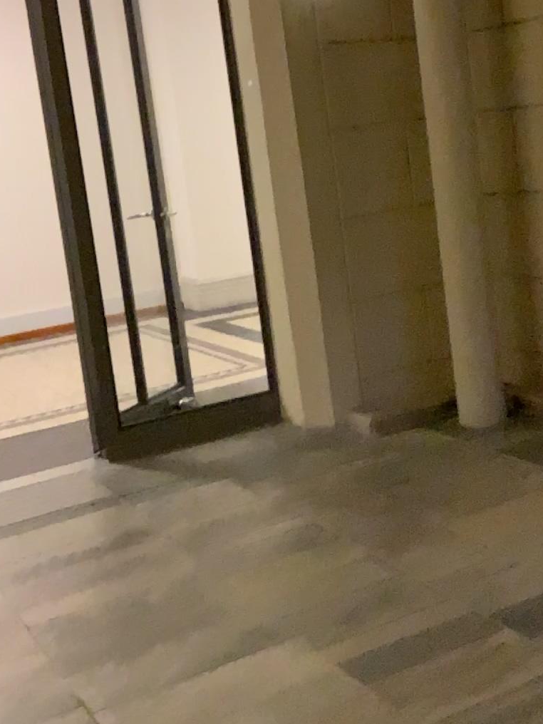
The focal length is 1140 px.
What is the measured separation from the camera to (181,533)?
4.19 metres

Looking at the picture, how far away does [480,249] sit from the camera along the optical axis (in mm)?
4920

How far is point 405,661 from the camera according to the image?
3.06 metres

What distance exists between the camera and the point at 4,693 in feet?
10.5

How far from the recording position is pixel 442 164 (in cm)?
481

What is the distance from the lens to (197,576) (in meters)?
3.79

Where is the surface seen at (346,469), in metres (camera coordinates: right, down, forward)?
(0.31, 0.43, 4.71)

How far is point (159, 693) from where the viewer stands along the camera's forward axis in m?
3.09

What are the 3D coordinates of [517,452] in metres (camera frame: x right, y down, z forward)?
(1.01, 0.37, 4.69)

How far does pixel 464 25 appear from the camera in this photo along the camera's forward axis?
185 inches

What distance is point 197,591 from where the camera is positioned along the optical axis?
12.0 ft
